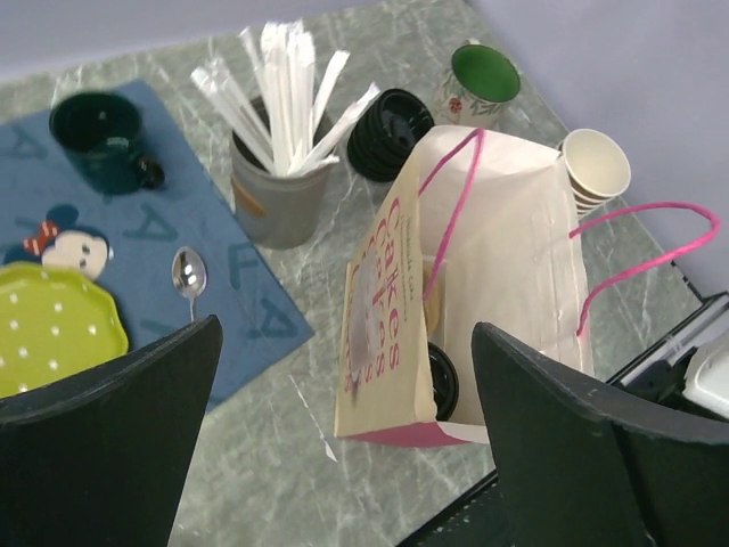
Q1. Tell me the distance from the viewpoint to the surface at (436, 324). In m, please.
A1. Roughly 0.528 meters.

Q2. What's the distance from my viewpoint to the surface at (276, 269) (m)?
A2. Estimated at 0.544 meters.

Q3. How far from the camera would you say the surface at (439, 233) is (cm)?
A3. I'd say 47.3 centimeters.

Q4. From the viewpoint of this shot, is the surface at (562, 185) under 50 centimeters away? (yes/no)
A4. Yes

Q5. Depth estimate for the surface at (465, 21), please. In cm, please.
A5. Its depth is about 80.4 centimeters.

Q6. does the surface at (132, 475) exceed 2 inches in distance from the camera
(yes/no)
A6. Yes

